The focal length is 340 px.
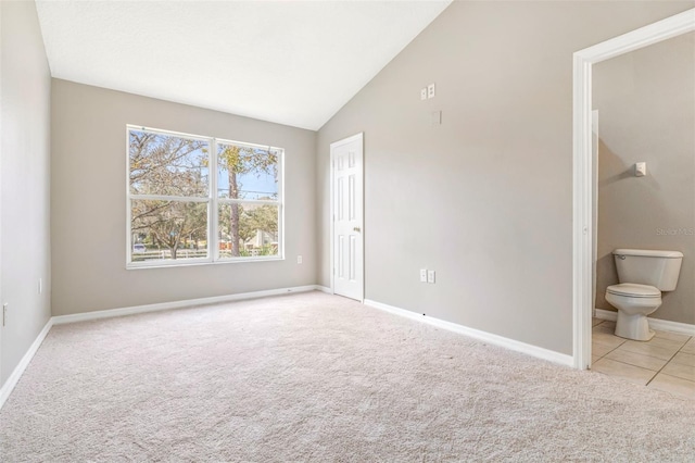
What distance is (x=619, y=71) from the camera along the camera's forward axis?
3.30m

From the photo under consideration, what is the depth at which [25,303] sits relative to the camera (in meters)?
2.35

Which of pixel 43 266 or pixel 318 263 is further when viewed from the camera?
pixel 318 263

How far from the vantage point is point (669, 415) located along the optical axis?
66.7 inches

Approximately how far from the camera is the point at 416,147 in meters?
3.45

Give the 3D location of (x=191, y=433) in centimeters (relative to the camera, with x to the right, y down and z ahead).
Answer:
(-71, 92, 155)

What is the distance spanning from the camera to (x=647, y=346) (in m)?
2.72

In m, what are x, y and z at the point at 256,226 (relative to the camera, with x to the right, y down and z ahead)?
(-1.23, -0.07, 4.61)

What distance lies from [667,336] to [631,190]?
137 centimetres

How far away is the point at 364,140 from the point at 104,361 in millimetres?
3279

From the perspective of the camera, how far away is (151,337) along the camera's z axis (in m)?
2.91

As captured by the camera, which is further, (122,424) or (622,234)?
(622,234)

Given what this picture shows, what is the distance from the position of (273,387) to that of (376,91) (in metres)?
3.30

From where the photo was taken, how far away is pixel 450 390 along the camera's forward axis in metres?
1.96

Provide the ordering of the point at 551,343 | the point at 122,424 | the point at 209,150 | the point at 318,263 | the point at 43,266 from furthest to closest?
1. the point at 318,263
2. the point at 209,150
3. the point at 43,266
4. the point at 551,343
5. the point at 122,424

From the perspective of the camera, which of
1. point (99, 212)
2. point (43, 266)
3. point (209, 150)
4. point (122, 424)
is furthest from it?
point (209, 150)

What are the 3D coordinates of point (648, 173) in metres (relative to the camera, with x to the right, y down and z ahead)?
(2.87, -0.55, 3.24)

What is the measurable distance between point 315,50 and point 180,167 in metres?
2.05

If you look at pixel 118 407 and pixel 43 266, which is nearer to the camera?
pixel 118 407

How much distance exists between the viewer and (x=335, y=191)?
4.67m

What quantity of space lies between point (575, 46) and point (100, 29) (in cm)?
365

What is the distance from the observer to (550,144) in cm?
241

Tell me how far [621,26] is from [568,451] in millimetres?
2399
